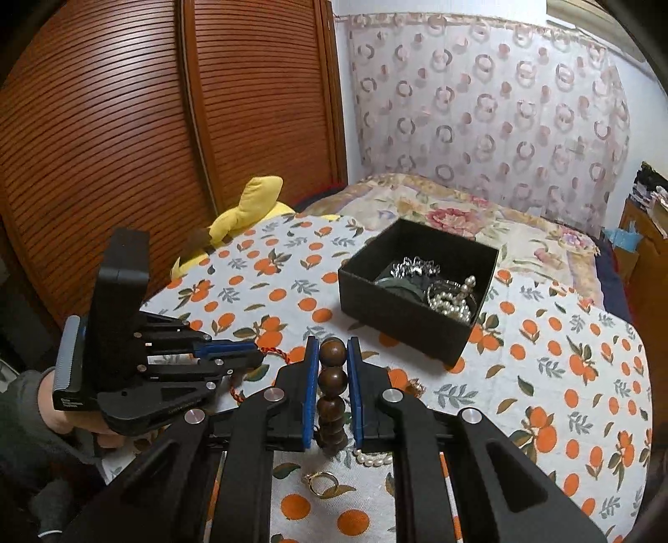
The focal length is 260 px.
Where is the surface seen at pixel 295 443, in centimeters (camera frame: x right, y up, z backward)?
(-1.1, -4.8, -6.6)

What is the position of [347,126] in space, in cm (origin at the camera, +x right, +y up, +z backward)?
(12.8, 137.2, -198.1)

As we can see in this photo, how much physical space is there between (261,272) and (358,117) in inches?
84.55

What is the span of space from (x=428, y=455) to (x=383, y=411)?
2.4 cm

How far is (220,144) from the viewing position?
723mm

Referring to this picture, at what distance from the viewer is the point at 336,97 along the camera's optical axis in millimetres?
1096

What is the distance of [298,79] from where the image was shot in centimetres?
86.5

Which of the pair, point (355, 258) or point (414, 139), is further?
point (414, 139)

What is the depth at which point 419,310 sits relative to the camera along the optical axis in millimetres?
192

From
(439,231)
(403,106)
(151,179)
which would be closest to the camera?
(439,231)

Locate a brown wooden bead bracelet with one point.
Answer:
[333, 377]

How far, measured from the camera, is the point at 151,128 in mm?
531

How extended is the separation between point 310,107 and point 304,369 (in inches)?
48.57

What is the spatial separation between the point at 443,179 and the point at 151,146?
1.97 metres

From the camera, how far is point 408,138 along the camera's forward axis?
1791 millimetres

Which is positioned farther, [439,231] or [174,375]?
[439,231]

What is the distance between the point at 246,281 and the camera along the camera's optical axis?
0.33 meters

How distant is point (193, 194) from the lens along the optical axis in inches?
29.60

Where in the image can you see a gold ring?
(321, 483)
